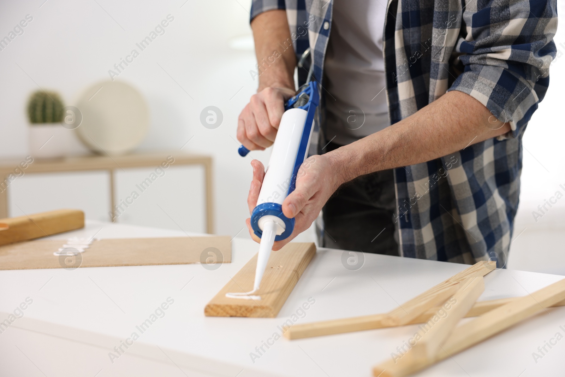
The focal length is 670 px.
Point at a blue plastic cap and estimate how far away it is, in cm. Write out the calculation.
Position in the image: (274, 212)
Edges: (253, 212), (293, 228)
Size in the image = sqrt((293 - 253)^2 + (228 - 212)^2) = 43 px
Actual size: about 5.5 cm
Depth = focal length * actual size / size in the image = 670 * 5.5 / 43 = 85.7 cm
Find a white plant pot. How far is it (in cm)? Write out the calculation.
Position in the image: (49, 140)
Edges: (29, 140), (72, 139)
Size in the image = sqrt((72 - 29)^2 + (140 - 139)^2) = 43 px
Actual size: about 14.3 cm
Depth = focal length * actual size / size in the image = 670 * 14.3 / 43 = 222.8 cm
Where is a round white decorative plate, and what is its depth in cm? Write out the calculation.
Position in the image: (112, 117)
Edges: (106, 81), (119, 154)
Size in the image = sqrt((119 - 106)^2 + (154 - 81)^2) = 74 px
Actual size: about 26.9 cm
Depth = focal length * actual size / size in the image = 670 * 26.9 / 74 = 243.6 cm
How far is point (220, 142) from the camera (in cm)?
287.7
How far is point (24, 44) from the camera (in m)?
2.331
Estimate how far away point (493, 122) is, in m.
1.002
